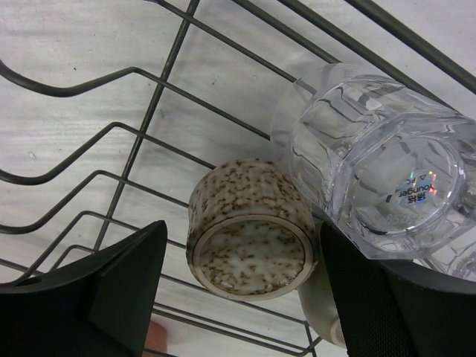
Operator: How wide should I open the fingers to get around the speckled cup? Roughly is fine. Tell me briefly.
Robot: Roughly 6 centimetres.
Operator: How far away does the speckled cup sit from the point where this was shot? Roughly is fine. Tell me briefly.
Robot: Approximately 13 centimetres.
